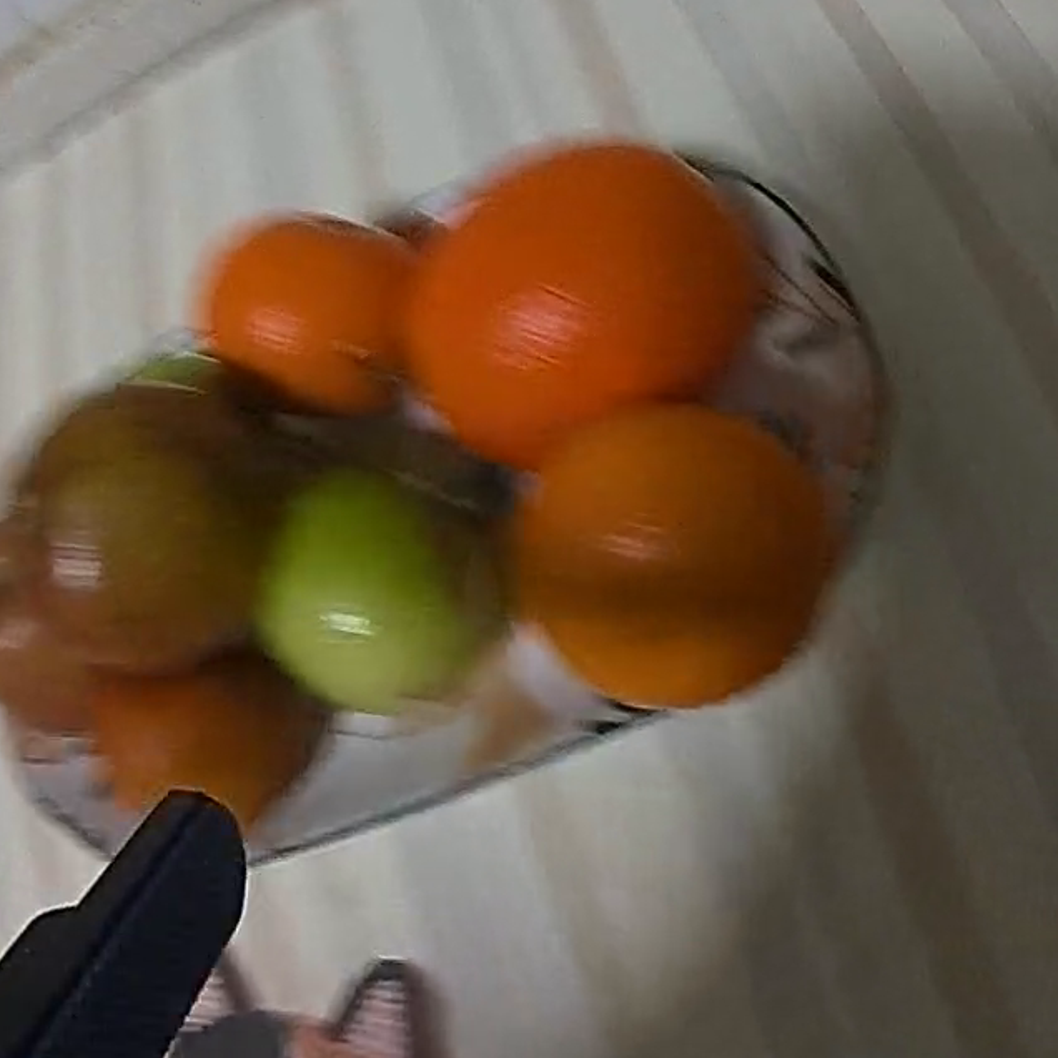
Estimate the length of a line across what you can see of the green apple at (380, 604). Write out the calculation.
Physical size ≈ 5.5 cm
Edge pixels: (337, 709), (429, 491)
Size in pixels = √((429 - 337)² + (709 - 491)²) = 237 px
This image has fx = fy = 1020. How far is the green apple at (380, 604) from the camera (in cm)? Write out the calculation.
Depth = focal length · physical size / size in pixels = 1020 · 5.5 / 237 = 23.7 cm
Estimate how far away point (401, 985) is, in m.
0.245
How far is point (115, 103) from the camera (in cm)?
36.3
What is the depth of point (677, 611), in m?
0.186
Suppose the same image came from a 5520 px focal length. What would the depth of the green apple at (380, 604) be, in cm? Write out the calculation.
Depth = focal length · physical size / size in pixels = 5520 · 5.5 / 237 = 128.1 cm
